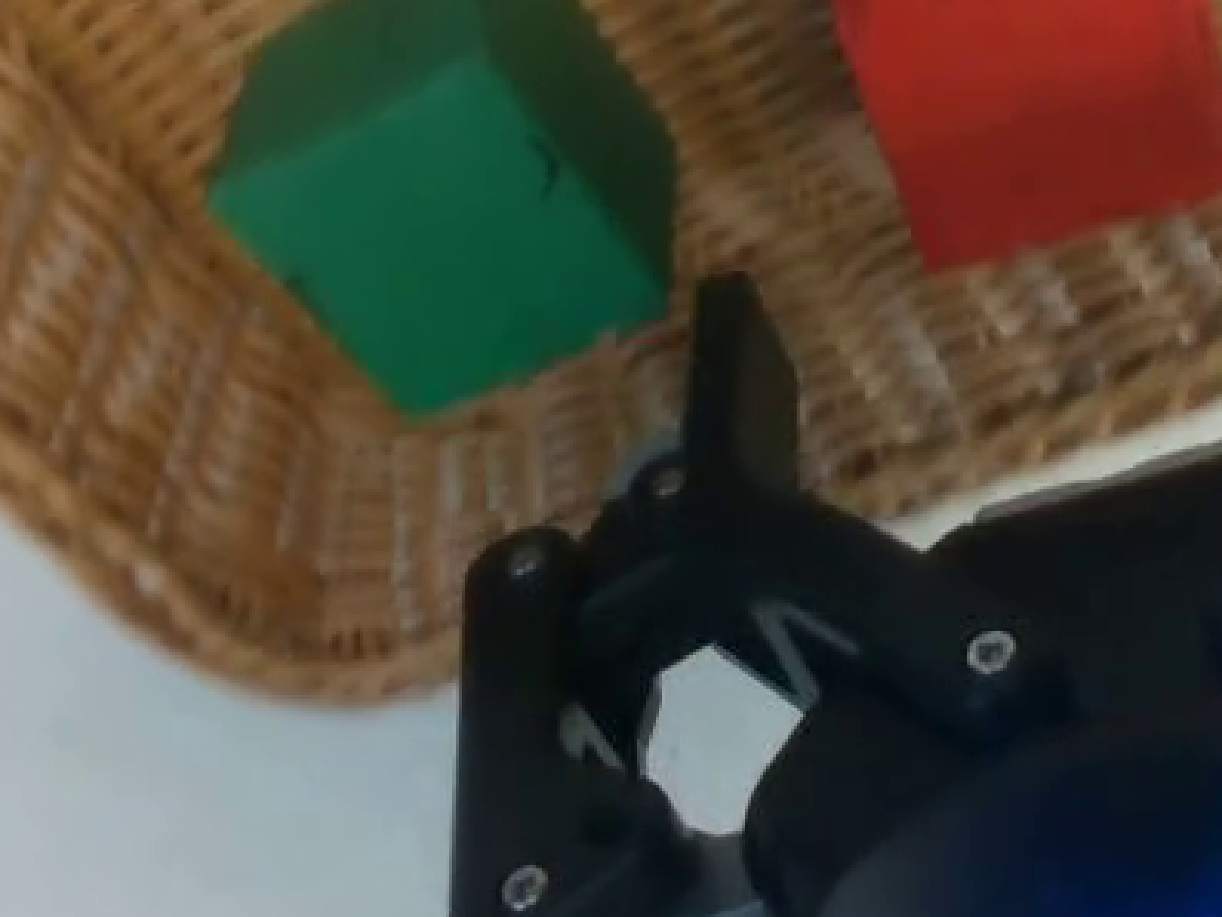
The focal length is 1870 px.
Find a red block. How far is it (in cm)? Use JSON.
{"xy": [1029, 10], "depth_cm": 25.5}
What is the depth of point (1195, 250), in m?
0.312
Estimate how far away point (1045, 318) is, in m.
0.317
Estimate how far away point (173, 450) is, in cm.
32.8
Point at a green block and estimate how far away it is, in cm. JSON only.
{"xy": [447, 161], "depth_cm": 26.5}
